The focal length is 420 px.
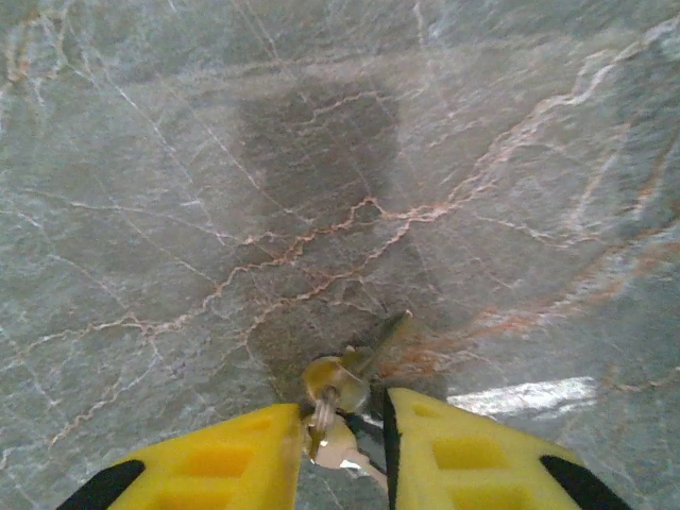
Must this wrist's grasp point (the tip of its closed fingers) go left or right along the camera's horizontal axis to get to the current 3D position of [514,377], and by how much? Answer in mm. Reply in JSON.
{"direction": "right", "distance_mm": 40}

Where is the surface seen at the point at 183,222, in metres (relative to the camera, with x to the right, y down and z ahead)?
(-0.030, -0.007, 0.082)

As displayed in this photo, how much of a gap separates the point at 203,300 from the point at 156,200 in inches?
0.87

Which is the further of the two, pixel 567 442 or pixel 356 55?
pixel 567 442

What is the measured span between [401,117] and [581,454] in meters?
0.091

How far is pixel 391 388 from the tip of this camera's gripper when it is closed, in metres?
0.013

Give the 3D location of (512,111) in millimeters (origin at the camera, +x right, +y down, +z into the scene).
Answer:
(34, -28, 79)

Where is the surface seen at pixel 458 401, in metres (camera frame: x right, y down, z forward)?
(0.028, 0.033, 0.096)

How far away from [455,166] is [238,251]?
0.152 ft

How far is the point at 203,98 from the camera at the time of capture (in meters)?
0.077

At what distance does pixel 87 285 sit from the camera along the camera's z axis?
8.5cm

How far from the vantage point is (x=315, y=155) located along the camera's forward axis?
3.16 inches

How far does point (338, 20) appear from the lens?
74 millimetres

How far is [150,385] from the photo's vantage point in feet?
0.300

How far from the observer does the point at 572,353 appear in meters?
0.093

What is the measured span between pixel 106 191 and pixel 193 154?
0.061ft

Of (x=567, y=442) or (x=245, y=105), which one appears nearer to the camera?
(x=245, y=105)

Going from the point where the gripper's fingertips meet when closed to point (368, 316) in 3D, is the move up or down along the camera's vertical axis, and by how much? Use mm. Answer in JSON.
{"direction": "up", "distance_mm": 22}

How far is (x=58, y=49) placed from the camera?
0.242 feet

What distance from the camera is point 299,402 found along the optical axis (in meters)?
0.094

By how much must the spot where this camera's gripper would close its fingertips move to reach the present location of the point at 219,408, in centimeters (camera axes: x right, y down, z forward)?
(-2.7, 0.0, 0.0)

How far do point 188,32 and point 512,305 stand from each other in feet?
0.274

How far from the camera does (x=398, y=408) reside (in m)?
0.081
